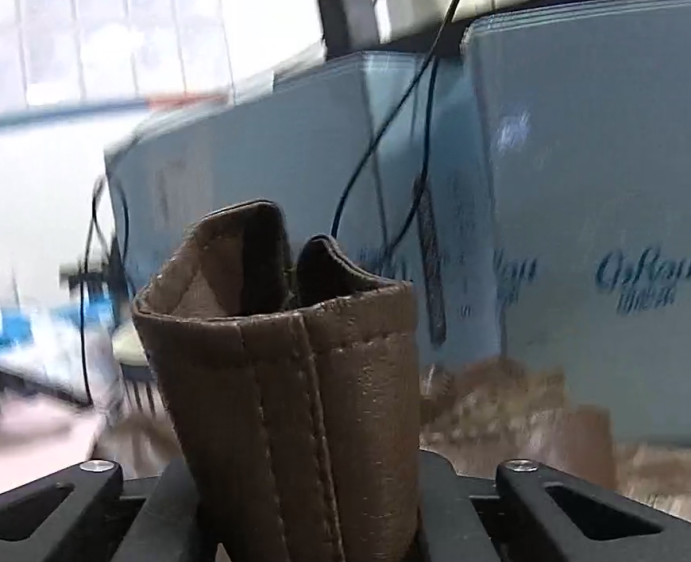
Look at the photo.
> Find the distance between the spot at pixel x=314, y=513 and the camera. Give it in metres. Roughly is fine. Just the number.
0.07
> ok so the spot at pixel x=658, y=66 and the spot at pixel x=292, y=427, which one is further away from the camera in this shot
spot at pixel x=658, y=66
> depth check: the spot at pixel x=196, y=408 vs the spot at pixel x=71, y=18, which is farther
spot at pixel x=71, y=18
